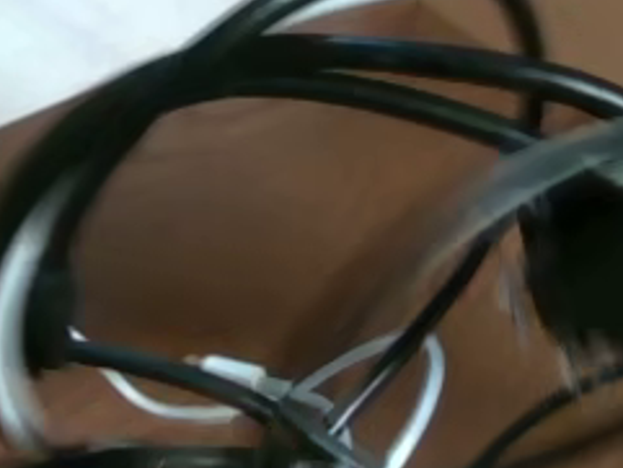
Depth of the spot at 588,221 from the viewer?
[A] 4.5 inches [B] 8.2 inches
A
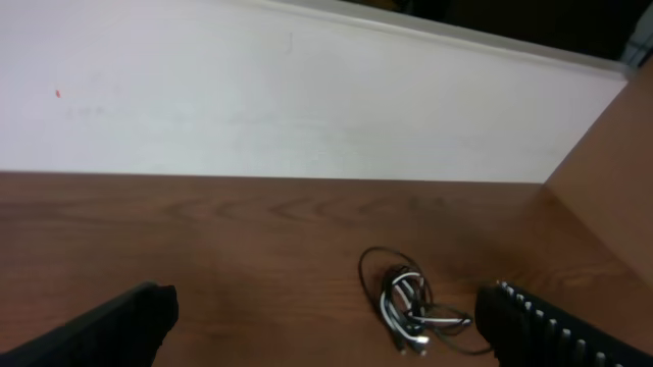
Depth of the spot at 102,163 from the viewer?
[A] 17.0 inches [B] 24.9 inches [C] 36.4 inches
B
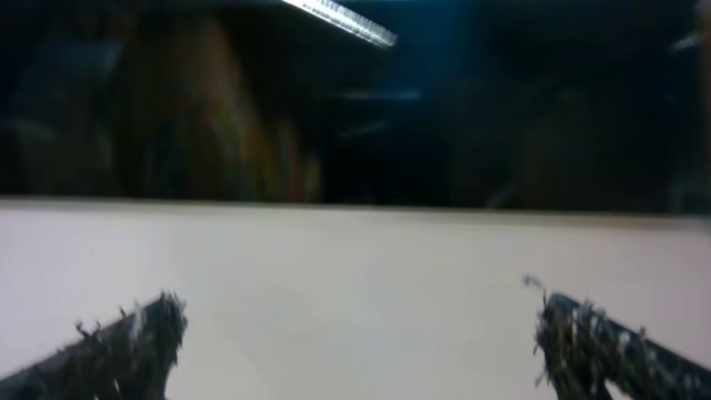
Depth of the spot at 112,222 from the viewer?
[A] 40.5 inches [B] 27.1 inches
B
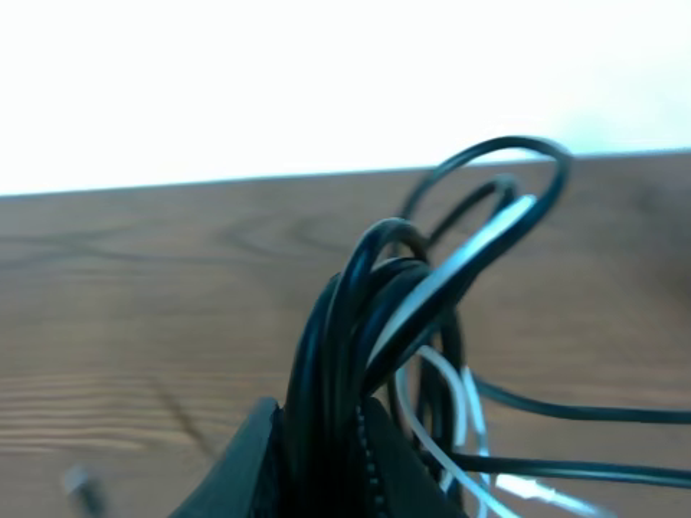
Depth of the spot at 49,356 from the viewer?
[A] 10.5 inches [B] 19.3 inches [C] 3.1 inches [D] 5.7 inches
B
